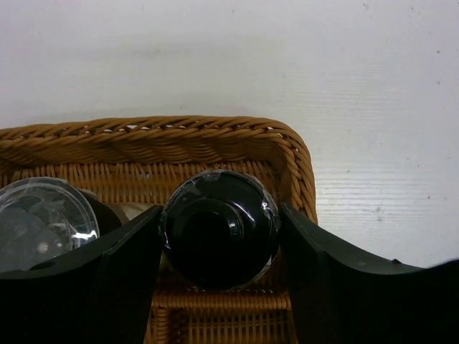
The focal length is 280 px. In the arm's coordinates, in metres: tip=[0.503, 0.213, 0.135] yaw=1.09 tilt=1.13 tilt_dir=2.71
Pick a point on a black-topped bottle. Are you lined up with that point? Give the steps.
Black-topped bottle: pixel (219, 226)
Where the gripper would land, going straight down: (221, 210)
Offset right in the image ≈ 0.004 m
Offset up in the image ≈ -0.012 m
Image right, in the arm's axes = (cos(yaw), sin(yaw)) = (cos(1.09), sin(1.09)) = (0.462, 0.887)
Image up, in the arm's axes = (-sin(yaw), cos(yaw)) = (-0.887, 0.462)
Move = offset right × image right + offset up × image up = 0.004 × (0.462, 0.887) + (-0.012) × (-0.887, 0.462) = (0.012, -0.002) m
New position = tip + move = (0.503, 0.213) + (0.012, -0.002) = (0.515, 0.211) m
Distance to move = √(0.012² + (-0.002)²) = 0.012 m
Lined up (within 0.02 m)? 0.012 < 0.02, so yes
